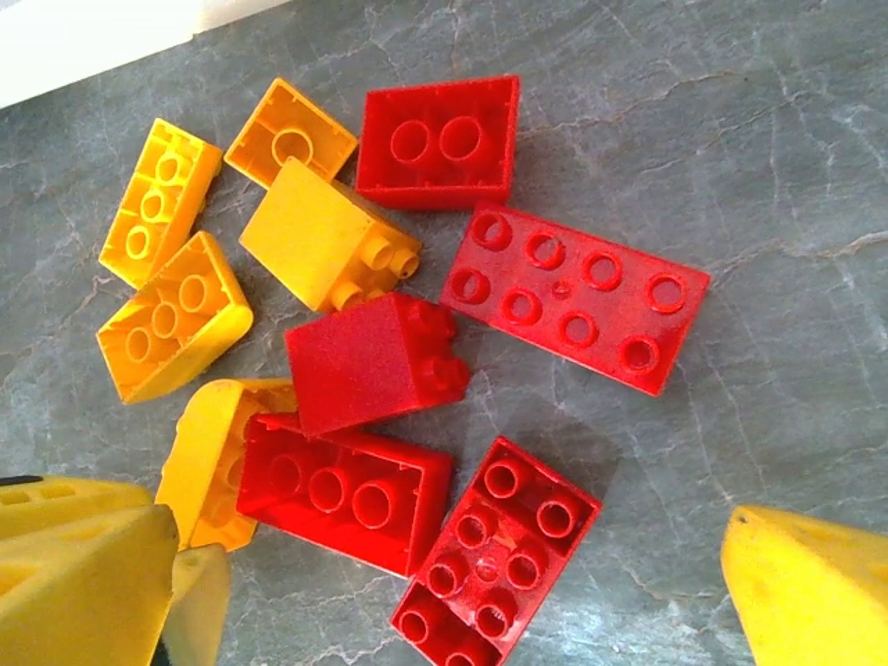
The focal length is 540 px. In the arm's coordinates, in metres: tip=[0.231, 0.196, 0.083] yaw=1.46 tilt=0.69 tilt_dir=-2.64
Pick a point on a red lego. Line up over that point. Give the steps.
Red lego: pixel (509, 537)
Going straight down, the gripper lands at: (537, 481)
Error right in the image ≈ -0.006 m
Error up in the image ≈ -0.015 m
Image right, in the arm's axes = (cos(yaw), sin(yaw)) = (cos(1.46), sin(1.46)) = (0.111, 0.994)
Image up, in the arm's axes = (-sin(yaw), cos(yaw)) = (-0.994, 0.111)
Move = error right × image right + error up × image up = -0.006 × (0.111, 0.994) + (-0.015) × (-0.994, 0.111) = (0.014, -0.008) m
New position = tip + move = (0.231, 0.196) + (0.014, -0.008) = (0.245, 0.188) m
Length of the move = √(0.014² + (-0.008)²) = 0.016 m
Lined up before the move (within 0.02 m)? 0.016 < 0.02, so yes
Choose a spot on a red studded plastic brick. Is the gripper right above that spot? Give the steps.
Red studded plastic brick: pixel (590, 299)
Going straight down, the gripper lands at: (537, 481)
Error right in the image ≈ 0.015 m
Error up in the image ≈ 0.047 m
Image right, in the arm's axes = (cos(yaw), sin(yaw)) = (cos(1.46), sin(1.46)) = (0.111, 0.994)
Image up, in the arm's axes = (-sin(yaw), cos(yaw)) = (-0.994, 0.111)
Move = error right × image right + error up × image up = 0.015 × (0.111, 0.994) + 0.047 × (-0.994, 0.111) = (-0.045, 0.020) m
New position = tip + move = (0.231, 0.196) + (-0.045, 0.020) = (0.186, 0.216) m
Length of the move = √((-0.045)² + 0.020²) = 0.049 m
Lined up (within 0.02 m)? 0.049 ≥ 0.02, so no
